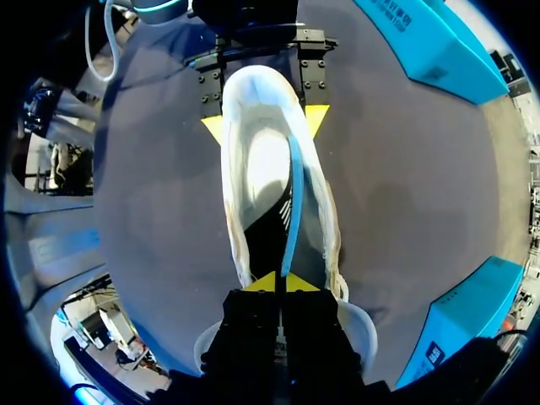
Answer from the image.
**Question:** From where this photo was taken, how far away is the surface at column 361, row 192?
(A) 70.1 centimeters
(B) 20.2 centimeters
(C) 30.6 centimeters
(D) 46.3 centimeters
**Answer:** (B) 20.2 centimeters

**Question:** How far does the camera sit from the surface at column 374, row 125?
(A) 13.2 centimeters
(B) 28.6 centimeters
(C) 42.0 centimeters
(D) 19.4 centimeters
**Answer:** (D) 19.4 centimeters

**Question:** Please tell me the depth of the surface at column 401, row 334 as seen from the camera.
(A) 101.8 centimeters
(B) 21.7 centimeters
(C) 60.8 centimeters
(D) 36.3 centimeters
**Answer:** (B) 21.7 centimeters

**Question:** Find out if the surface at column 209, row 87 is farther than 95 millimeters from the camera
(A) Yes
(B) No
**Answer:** (A) Yes

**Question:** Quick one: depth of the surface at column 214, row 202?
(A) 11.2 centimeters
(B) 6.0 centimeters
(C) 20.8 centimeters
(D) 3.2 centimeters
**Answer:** (C) 20.8 centimeters

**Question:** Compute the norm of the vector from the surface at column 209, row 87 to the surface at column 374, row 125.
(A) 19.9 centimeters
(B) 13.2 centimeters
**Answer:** (A) 19.9 centimeters

